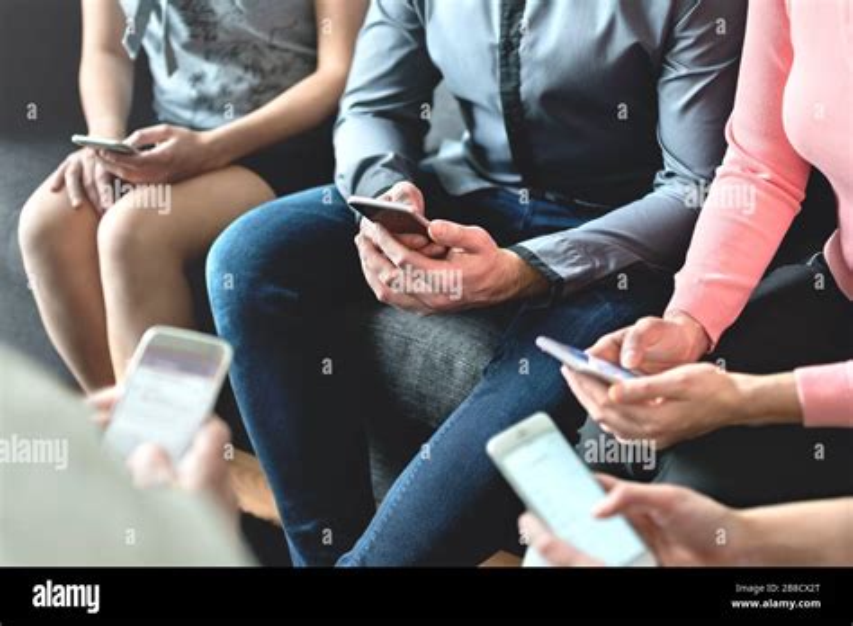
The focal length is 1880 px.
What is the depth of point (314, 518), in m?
1.407
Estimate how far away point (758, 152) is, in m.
1.369
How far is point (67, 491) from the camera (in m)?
1.193
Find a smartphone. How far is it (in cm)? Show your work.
Pixel: (564, 491)
Endpoints: (504, 430), (634, 565)
Size in pixels = √((634 − 504)² + (565 − 430)²) = 187 px
True size ≈ 12.5 cm
Depth = focal length × true size / size in pixels = 1880 × 12.5 / 187 = 125.7 cm
